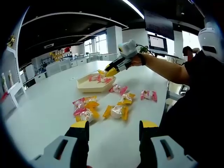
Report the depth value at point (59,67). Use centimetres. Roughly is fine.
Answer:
89 cm
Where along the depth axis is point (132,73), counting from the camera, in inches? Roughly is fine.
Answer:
21 in
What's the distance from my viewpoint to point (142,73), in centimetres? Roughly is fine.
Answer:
51 cm
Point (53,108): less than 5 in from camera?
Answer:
no
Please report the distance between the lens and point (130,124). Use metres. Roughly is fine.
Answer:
0.17 m
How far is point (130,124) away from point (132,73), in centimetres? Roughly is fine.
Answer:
42 cm
